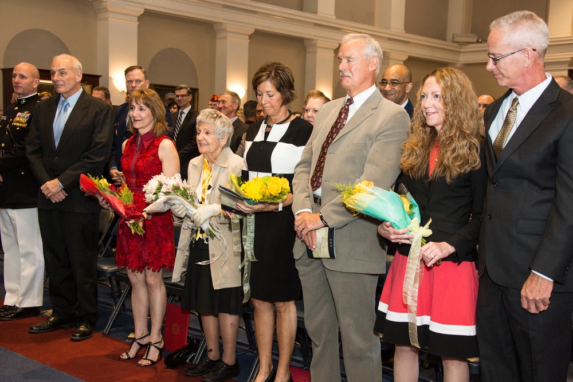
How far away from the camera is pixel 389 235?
239cm

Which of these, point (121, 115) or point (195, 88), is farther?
point (195, 88)

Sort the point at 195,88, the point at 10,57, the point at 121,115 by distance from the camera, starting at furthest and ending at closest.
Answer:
the point at 195,88 > the point at 10,57 > the point at 121,115

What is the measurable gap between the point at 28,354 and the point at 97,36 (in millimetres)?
8798

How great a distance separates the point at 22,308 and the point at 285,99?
3004 mm

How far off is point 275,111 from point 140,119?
1040mm

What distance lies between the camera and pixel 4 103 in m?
10.2

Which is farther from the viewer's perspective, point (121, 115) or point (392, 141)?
point (121, 115)

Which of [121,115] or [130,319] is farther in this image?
[121,115]

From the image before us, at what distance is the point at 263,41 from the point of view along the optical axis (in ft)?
47.0

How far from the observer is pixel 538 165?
210cm

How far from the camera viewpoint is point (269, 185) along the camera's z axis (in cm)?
274

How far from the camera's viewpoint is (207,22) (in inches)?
521

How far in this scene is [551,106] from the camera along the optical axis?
212 cm

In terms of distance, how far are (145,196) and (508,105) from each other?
2.15 meters

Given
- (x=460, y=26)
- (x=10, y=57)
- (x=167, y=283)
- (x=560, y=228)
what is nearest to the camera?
(x=560, y=228)

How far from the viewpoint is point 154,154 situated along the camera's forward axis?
145 inches

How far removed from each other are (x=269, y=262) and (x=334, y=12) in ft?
44.2

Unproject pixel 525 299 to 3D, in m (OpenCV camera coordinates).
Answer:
(0.89, 0.40, 2.10)

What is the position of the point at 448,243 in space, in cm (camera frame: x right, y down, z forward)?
(67, 22, 234)

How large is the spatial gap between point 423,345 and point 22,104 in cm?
392

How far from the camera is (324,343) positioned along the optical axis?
9.55 ft

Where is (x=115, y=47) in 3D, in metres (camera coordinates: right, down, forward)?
(-3.34, -2.80, 11.04)
